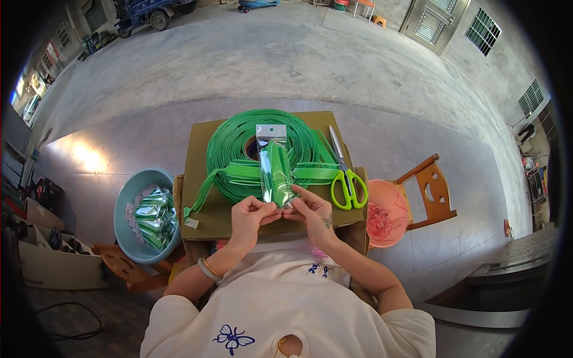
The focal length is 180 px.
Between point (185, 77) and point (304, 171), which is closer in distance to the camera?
point (304, 171)

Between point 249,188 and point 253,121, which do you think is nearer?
point 249,188

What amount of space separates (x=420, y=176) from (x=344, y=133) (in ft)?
2.017

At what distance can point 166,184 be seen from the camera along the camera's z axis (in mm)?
616

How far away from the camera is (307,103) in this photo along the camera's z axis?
3.903 feet

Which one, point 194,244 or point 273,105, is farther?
point 273,105

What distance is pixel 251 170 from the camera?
37.5 centimetres

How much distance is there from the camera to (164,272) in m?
0.519

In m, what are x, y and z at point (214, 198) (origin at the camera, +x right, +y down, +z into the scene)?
(-0.174, 0.049, 0.453)

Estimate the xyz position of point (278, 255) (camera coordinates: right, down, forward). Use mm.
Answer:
(-6, 158, 359)

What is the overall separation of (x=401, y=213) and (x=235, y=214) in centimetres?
60.3

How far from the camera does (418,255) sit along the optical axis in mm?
812

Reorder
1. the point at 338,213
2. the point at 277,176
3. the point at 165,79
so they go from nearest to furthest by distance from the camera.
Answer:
1. the point at 277,176
2. the point at 338,213
3. the point at 165,79

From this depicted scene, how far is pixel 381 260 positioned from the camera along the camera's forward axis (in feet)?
2.663

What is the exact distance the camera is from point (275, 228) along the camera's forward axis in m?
0.423

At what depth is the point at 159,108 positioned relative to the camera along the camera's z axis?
115.2 centimetres

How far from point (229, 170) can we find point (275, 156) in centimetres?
10.3

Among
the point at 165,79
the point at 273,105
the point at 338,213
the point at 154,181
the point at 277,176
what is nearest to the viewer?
the point at 277,176

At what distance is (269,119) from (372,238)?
21.46 inches

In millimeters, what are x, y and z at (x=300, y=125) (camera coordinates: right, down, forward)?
(47, -139, 451)

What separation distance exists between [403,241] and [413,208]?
0.240 metres

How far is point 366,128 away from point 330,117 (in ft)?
2.500

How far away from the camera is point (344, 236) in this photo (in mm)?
466
